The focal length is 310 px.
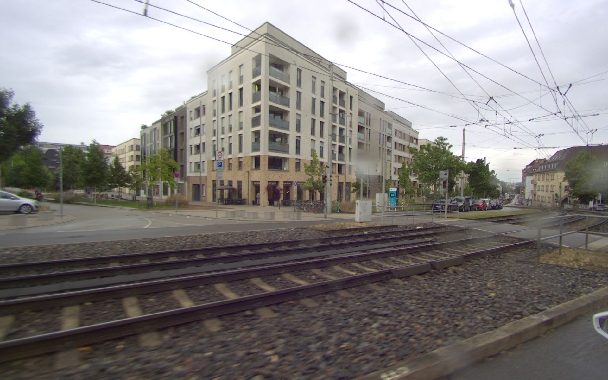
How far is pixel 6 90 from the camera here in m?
20.9

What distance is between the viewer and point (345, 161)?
2105 inches

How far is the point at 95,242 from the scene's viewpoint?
8.66m

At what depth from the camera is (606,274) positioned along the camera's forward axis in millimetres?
5416

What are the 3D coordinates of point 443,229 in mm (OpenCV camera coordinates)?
(5630, 1466, 12774)

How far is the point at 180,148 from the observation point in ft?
192

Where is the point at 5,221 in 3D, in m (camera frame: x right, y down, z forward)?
(-13.41, 1.23, 13.89)

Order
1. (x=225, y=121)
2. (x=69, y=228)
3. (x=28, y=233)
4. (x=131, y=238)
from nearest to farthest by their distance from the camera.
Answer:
1. (x=131, y=238)
2. (x=28, y=233)
3. (x=69, y=228)
4. (x=225, y=121)

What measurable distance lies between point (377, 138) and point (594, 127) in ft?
144

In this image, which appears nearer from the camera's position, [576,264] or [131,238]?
[576,264]

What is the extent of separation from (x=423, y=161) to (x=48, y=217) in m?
36.5

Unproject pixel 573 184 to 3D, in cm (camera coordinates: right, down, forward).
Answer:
(6803, -200, 7939)

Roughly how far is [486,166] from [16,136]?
69.5 metres

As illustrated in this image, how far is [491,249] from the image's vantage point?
8.12 m

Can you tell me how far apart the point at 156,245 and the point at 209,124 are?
4208cm

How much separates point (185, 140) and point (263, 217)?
43.0 metres

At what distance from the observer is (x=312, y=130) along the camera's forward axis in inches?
1773

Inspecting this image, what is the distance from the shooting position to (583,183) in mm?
77928

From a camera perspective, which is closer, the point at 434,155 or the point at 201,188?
the point at 434,155

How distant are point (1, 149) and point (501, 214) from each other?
36315 mm

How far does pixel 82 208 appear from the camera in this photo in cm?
2258

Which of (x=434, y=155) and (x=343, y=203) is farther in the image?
(x=434, y=155)

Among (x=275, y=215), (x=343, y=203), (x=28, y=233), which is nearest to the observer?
(x=28, y=233)
